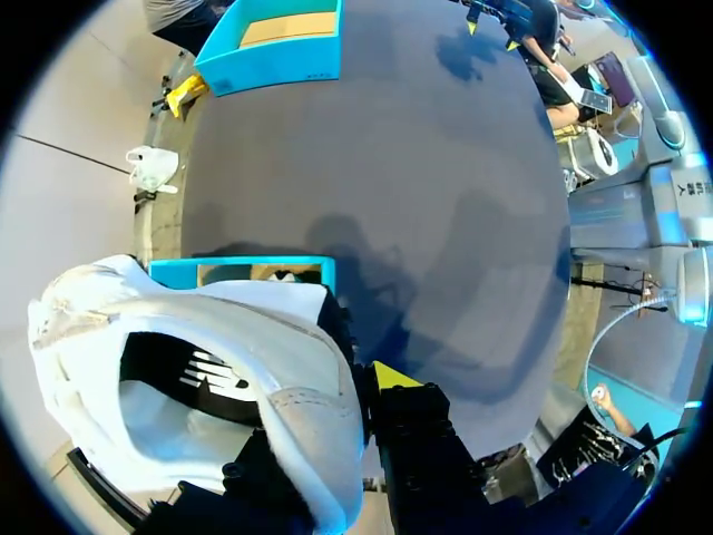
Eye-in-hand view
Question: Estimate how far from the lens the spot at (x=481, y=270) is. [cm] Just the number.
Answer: 44.0

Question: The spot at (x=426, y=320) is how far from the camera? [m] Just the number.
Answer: 0.441

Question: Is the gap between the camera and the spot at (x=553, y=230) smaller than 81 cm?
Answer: yep

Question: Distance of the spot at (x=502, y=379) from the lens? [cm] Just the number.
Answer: 46.3

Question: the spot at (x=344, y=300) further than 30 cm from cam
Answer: yep

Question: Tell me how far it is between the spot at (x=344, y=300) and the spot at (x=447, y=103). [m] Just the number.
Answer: 0.502

